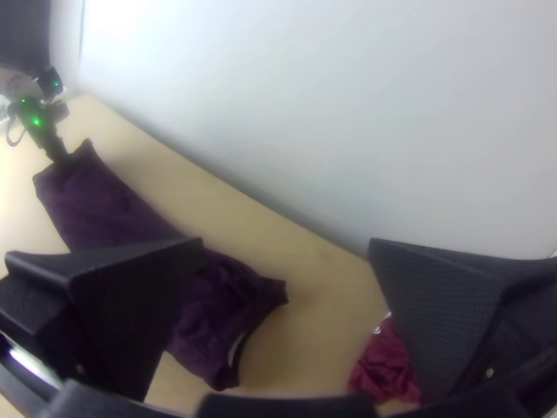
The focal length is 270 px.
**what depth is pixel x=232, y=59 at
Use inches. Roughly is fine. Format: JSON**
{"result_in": 21}

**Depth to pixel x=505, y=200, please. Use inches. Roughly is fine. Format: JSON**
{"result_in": 17}

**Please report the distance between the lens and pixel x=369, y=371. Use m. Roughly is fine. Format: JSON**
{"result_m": 0.35}

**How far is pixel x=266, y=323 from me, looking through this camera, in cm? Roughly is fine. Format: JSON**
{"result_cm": 40}

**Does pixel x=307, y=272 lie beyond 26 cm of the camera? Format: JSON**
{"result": true}

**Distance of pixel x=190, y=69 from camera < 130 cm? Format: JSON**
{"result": true}

